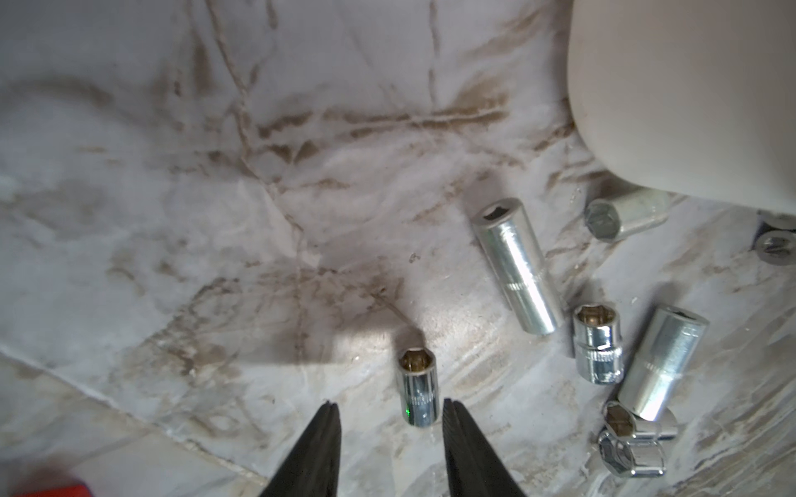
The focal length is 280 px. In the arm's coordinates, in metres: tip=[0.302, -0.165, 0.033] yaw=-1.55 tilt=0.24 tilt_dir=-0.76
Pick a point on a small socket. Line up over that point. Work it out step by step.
Small socket: at (418, 394)
Where the gripper would land: (384, 371)
Offset right in the image: about 0.011 m
Offset up in the image: about -0.001 m
Image right, in the arm's axes = (cos(yaw), sin(yaw)) = (cos(-1.55), sin(-1.55)) = (0.021, -1.000)
Image up, in the arm's axes = (-sin(yaw), cos(yaw)) = (1.000, 0.021)
Move = offset right * image right + offset up * image up = 0.011 * (0.021, -1.000) + (-0.001) * (1.000, 0.021) = (-0.001, -0.011) m
Goal = tip + move = (0.302, -0.165) + (-0.001, -0.011) = (0.301, -0.176) m
Length of the move = sqrt((-0.001)^2 + (-0.011)^2) = 0.011 m
Lined up before the move (within 0.02 m)? 0.011 < 0.02, so yes
